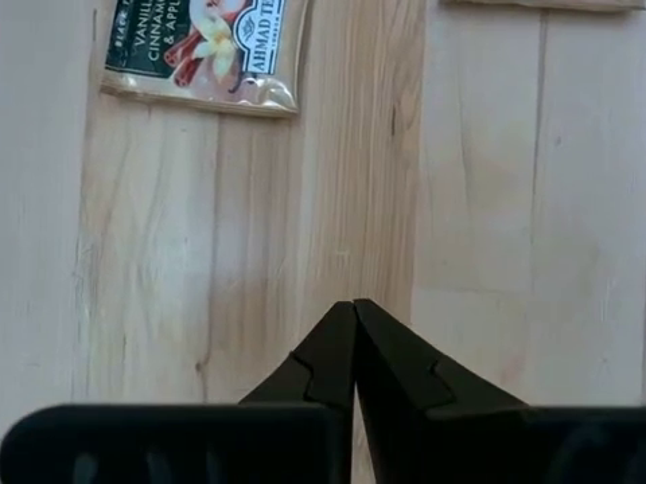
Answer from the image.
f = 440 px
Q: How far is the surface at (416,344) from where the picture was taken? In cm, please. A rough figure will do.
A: 8 cm from the camera.
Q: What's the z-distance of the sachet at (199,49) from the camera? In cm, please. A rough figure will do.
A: Somewhere near 17 cm.
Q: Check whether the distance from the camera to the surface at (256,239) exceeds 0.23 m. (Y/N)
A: N
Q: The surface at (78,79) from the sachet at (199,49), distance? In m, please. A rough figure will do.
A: Straight line: 0.05 m.
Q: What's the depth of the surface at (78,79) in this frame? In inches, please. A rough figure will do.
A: Around 7 in.
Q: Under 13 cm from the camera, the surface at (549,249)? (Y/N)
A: N
